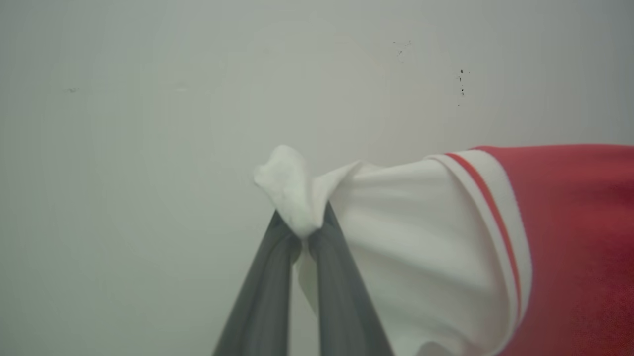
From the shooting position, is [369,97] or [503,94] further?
[503,94]

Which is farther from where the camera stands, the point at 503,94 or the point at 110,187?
the point at 503,94

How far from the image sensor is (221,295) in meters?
0.359

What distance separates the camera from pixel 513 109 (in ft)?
1.377

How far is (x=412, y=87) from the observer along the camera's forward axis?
0.374 metres

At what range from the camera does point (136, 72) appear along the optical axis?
0.361 m

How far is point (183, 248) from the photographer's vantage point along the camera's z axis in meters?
0.349

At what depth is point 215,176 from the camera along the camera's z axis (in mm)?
338

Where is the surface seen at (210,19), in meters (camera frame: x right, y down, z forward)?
(-0.161, -0.235, 0.367)

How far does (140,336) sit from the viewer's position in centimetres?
36.6

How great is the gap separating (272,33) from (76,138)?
342 millimetres

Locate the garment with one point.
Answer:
(575,237)

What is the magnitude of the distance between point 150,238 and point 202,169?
0.424ft

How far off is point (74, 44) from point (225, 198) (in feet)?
1.100

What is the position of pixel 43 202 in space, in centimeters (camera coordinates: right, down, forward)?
(-40.6, 4.7, 34.4)

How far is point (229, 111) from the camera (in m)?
0.340

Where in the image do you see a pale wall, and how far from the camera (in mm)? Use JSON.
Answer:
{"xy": [148, 98], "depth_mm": 349}

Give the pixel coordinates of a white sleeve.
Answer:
[396,237]

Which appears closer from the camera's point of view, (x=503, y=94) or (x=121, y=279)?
(x=121, y=279)

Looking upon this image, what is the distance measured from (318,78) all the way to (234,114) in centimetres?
12.8
